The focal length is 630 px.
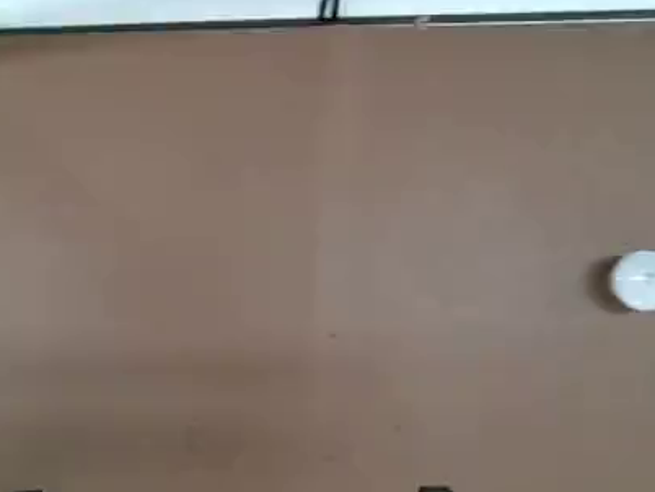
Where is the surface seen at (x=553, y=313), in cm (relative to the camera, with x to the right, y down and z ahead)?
(20.5, 6.2, 59.2)

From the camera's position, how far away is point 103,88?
2.075 ft

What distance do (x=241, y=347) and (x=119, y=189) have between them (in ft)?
0.66

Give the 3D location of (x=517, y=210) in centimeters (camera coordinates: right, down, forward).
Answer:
(17.5, -3.2, 60.4)

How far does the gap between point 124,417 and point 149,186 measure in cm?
22.9

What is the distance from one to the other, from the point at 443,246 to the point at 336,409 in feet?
0.60

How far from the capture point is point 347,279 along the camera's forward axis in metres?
0.60

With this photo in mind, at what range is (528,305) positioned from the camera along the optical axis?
1.948 ft

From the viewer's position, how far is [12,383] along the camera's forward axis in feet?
1.97

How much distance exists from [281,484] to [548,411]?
25.4 cm

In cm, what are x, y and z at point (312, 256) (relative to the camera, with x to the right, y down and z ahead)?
(-1.6, 1.1, 60.8)

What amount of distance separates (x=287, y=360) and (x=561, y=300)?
0.845 feet

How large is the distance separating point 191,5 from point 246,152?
165 mm

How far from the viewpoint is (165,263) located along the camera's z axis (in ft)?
2.00

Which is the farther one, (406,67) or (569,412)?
(406,67)

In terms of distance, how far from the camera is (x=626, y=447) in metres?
0.58

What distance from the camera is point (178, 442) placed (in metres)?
0.59

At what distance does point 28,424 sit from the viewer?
0.59 m

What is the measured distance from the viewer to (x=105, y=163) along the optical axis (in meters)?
0.62

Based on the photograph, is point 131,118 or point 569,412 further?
point 131,118
